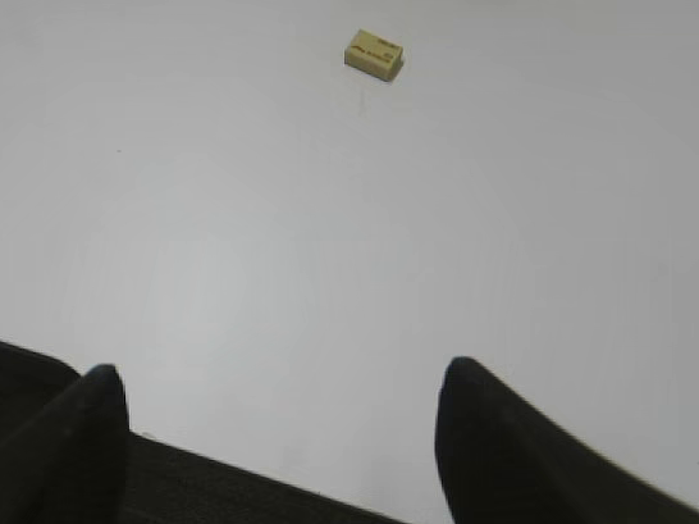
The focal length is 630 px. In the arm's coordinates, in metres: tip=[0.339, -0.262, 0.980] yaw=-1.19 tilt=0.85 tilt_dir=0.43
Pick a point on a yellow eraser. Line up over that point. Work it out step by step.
Yellow eraser: pixel (379, 58)
Spot straight below the gripper: (301, 498)
Offset right in the image ≈ 0.053 m
Offset up in the image ≈ 0.259 m
Image right, in the arm's axes = (cos(yaw), sin(yaw)) = (cos(-1.19), sin(-1.19)) = (0.372, -0.928)
Image up, in the arm's axes = (-sin(yaw), cos(yaw)) = (0.928, 0.372)
Move = offset right × image right + offset up × image up = 0.053 × (0.372, -0.928) + 0.259 × (0.928, 0.372) = (0.260, 0.047) m
Goal = tip + move = (0.339, -0.262) + (0.260, 0.047) = (0.599, -0.215) m
Length of the move = √(0.260² + 0.047²) = 0.264 m
Lined up already (within 0.02 m)? 0.264 ≥ 0.02, so no
